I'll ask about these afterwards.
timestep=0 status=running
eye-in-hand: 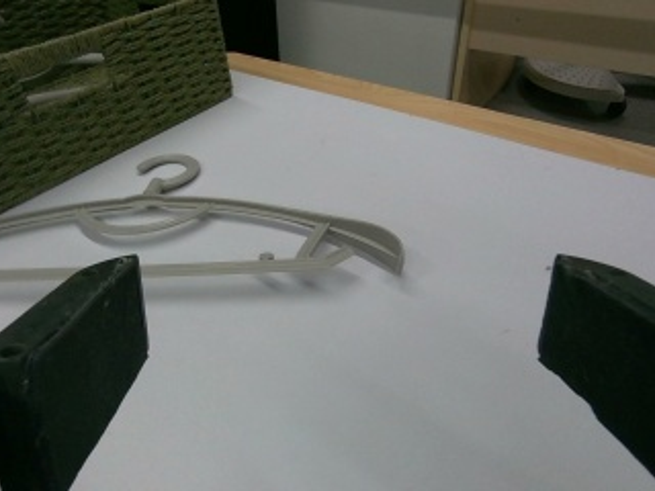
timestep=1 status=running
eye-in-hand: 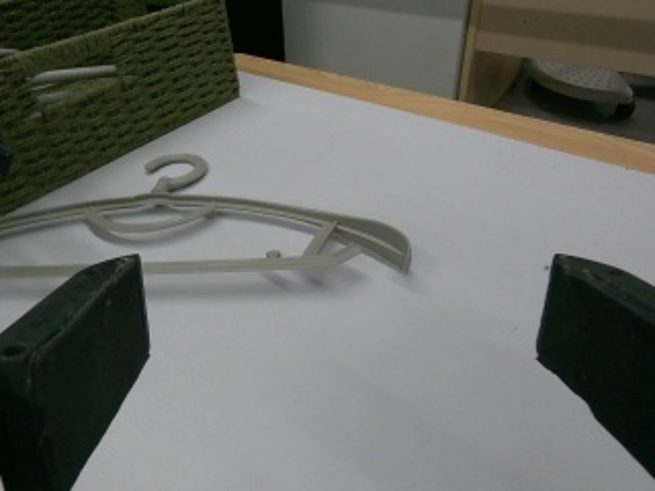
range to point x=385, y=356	26.4 cm.
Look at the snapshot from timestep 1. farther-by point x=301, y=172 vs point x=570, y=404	17.8 cm.
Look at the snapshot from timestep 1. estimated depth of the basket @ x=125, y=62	42.6 cm.
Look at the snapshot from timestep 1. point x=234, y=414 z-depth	23.9 cm.
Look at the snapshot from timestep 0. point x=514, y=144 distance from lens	43.3 cm.
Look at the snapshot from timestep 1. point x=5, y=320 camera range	29.6 cm.
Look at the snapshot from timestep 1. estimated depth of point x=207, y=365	26.3 cm.
